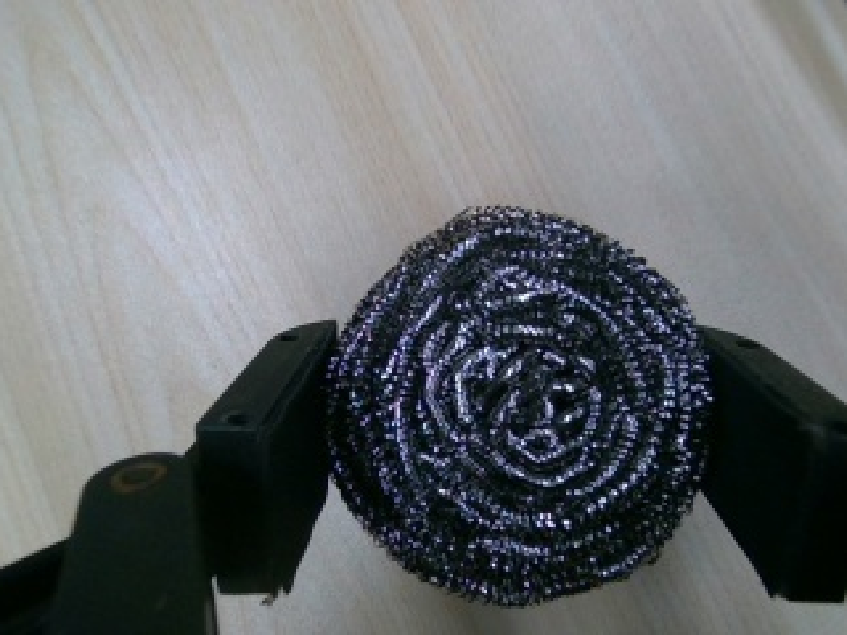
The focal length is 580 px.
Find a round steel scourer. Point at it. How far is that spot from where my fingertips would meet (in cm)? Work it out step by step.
Where the fingertips would meet: pixel (497, 350), depth ≈ 11.2 cm
Round steel scourer: pixel (520, 387), depth ≈ 6.7 cm
Ahead = object depth − fingertip depth = 6.7 − 11.2 = -4.5 cm
Right of the fingertips ≈ -0.1 cm
Down from the fingertips ≈ 0.2 cm
Straight-line distance = √(ahead² + right² + down²) = √((-4.5)² + (-0.1)² + 0.2²) = 4.5 cm
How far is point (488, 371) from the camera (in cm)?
6.8
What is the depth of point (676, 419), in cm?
7.0
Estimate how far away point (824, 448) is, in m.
0.06
